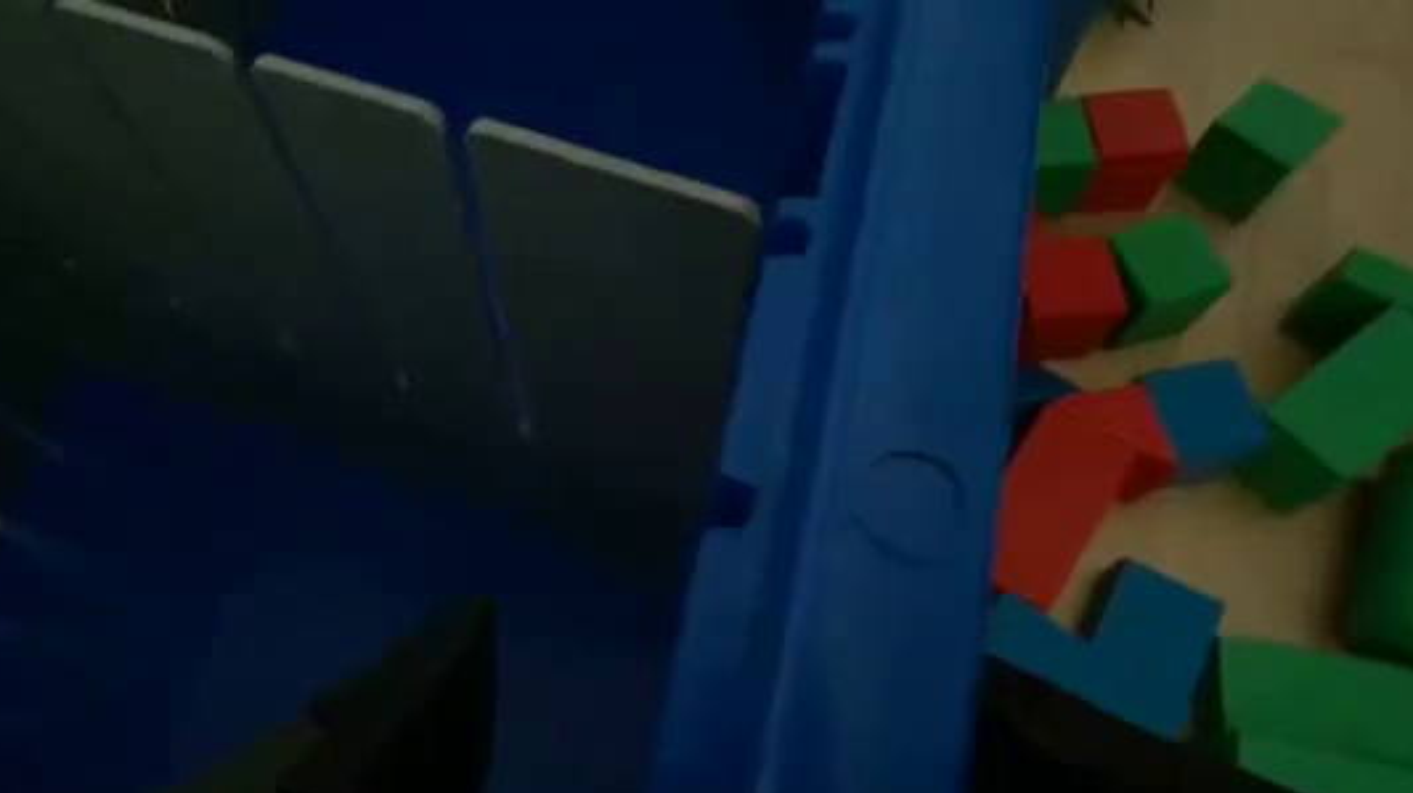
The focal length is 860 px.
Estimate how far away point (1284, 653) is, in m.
0.241
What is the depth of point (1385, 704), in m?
0.234
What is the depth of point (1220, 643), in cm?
24.4
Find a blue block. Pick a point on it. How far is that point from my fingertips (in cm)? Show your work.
Where the fingertips would meet: at (680, 635), depth ≈ 11.0 cm
Blue block: at (1204, 399), depth ≈ 25.8 cm
Forward = object depth - fingertip depth = 25.8 - 11.0 = 14.8 cm
Right of the fingertips ≈ 17.3 cm
Down from the fingertips ≈ -4.5 cm
Straight-line distance = sqrt(forward^2 + right^2 + down^2) = sqrt(14.8^2 + 17.3^2 + (-4.5)^2) = 23.2 cm
